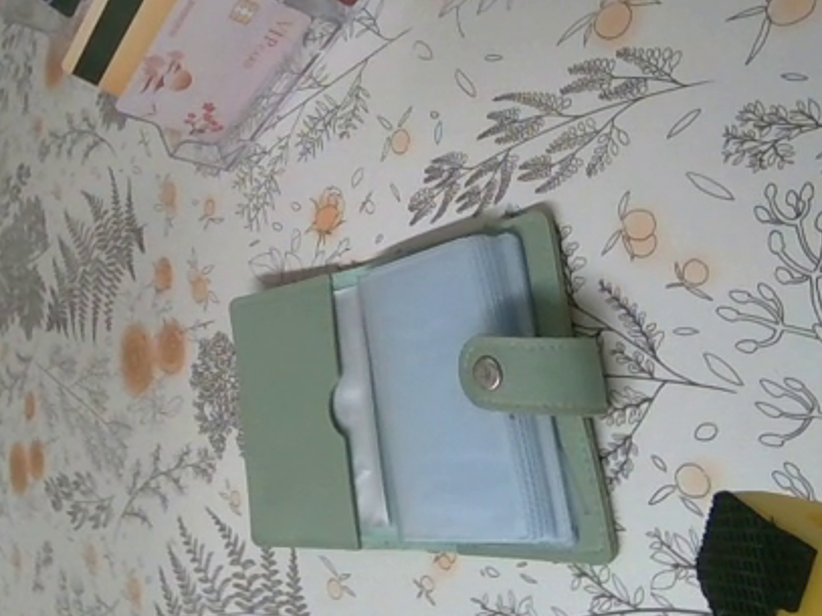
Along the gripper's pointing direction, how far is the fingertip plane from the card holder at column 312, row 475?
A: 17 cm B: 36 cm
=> A
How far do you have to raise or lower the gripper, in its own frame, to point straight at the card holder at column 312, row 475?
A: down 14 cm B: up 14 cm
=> A
